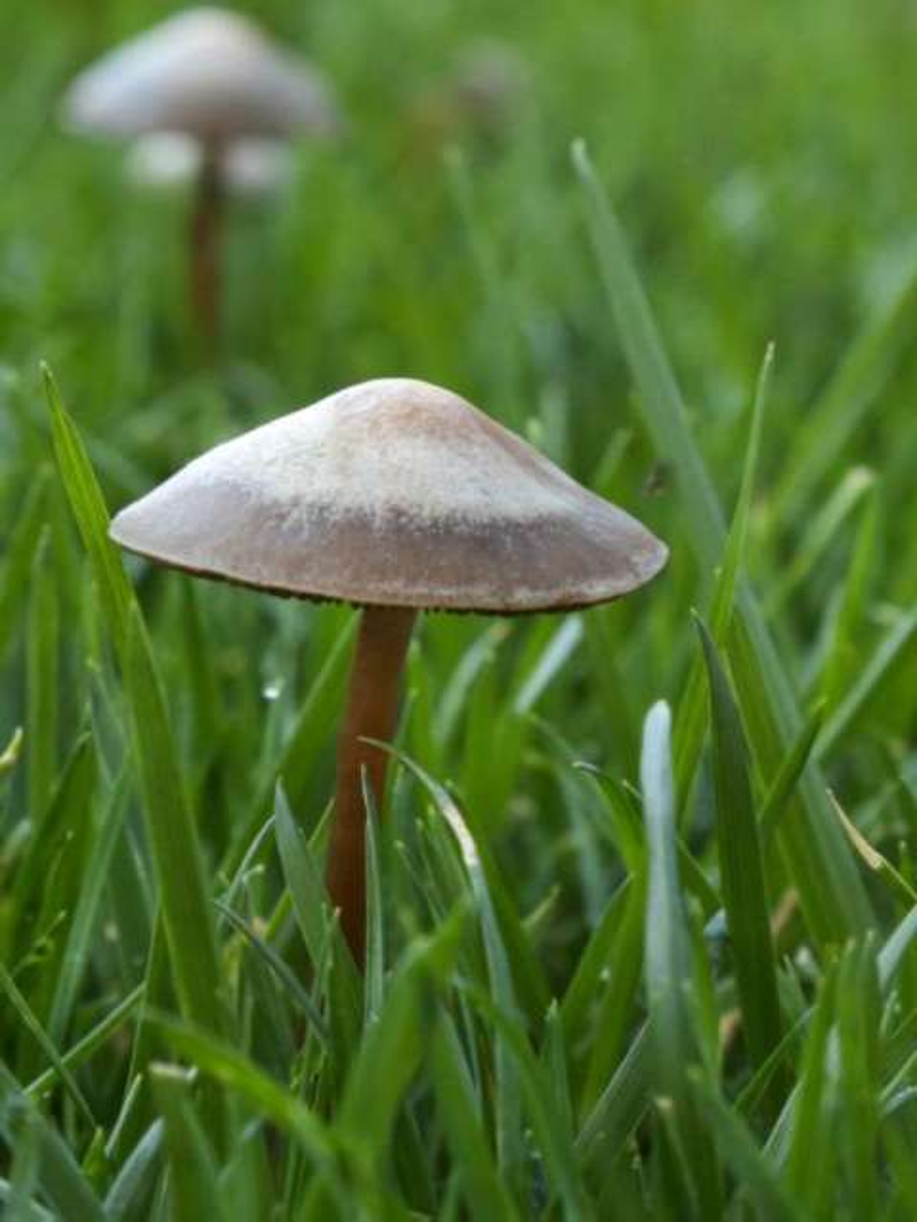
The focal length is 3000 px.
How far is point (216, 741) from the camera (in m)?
0.24
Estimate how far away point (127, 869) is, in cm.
21.8
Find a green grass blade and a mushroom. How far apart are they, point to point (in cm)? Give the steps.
Green grass blade: at (705, 539), depth ≈ 23.7 cm
Mushroom: at (386, 545), depth ≈ 18.8 cm
Gap across the image ≈ 2.4 cm
Depth gap = 23.7 - 18.8 = 4.9 cm
Straight-line distance = √(gap across the image² + depth gap²) = √(2.4² + 4.9²) = 5.5 cm
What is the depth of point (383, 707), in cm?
20.8
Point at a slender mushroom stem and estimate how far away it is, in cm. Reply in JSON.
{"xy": [365, 757], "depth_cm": 20.9}
